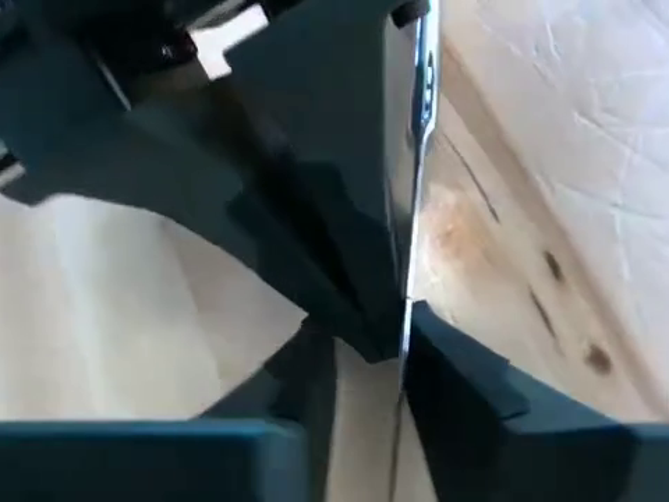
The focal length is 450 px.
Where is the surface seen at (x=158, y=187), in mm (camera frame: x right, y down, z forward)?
(-34, -12, 87)

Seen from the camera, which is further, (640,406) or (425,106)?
(425,106)

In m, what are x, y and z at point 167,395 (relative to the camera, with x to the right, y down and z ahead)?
(-0.040, 0.035, 0.108)

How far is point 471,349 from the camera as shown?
0.081 m

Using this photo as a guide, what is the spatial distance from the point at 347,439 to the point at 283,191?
51 millimetres

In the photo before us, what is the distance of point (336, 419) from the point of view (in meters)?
0.093

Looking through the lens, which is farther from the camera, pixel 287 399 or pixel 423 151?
pixel 423 151

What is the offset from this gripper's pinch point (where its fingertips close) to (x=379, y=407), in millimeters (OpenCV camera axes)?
(0, 13, -18)

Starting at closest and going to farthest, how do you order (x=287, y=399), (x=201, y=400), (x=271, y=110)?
(x=287, y=399)
(x=271, y=110)
(x=201, y=400)

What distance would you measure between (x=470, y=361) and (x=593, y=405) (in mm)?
25

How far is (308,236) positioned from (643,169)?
0.066 meters

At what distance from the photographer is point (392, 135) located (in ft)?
0.290

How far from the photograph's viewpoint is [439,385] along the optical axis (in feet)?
0.265

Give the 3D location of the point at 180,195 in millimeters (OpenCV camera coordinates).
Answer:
(-30, -11, 88)

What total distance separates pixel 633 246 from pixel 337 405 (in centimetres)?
6.5

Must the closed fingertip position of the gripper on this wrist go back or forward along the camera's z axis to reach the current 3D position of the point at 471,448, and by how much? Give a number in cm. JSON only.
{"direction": "back", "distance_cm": 4.1}

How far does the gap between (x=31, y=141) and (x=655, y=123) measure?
4.70 inches

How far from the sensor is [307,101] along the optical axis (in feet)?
0.271

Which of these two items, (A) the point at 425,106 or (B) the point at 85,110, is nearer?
(B) the point at 85,110

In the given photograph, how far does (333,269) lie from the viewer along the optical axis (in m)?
0.095

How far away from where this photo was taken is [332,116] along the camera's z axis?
0.084 meters

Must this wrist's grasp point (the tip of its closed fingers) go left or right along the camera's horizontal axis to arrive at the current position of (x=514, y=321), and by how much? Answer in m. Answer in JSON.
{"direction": "right", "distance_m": 0.025}

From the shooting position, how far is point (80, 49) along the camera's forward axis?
0.074m

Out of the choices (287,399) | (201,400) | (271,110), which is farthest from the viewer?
(201,400)

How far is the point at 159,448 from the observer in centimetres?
3.3

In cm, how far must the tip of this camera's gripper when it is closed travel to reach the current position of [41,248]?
10.0
